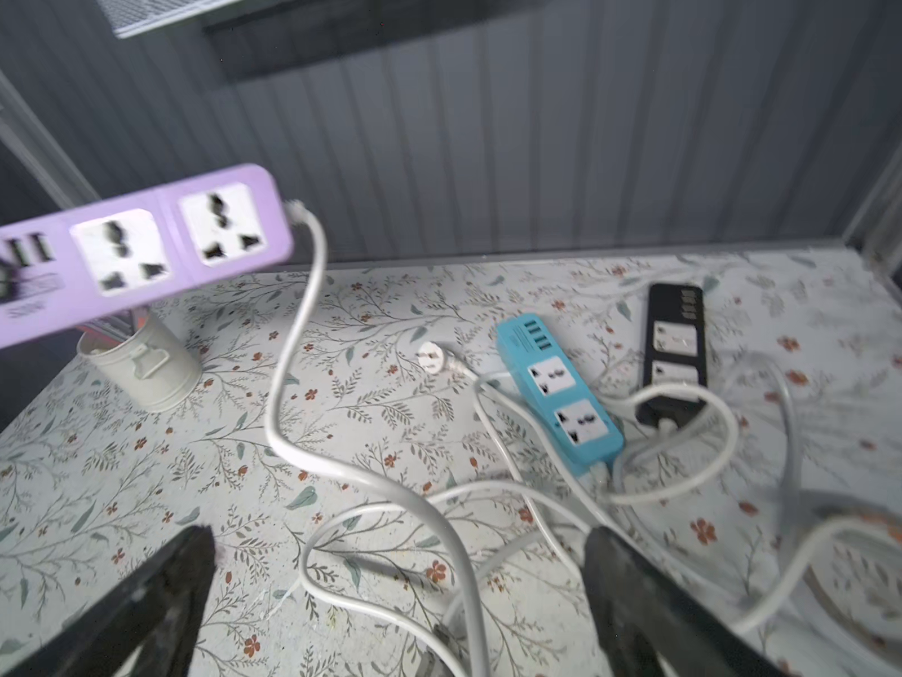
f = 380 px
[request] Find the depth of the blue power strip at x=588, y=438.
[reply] 328mm
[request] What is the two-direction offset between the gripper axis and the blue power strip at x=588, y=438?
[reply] Right 160mm, down 136mm
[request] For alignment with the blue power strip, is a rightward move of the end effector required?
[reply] Yes
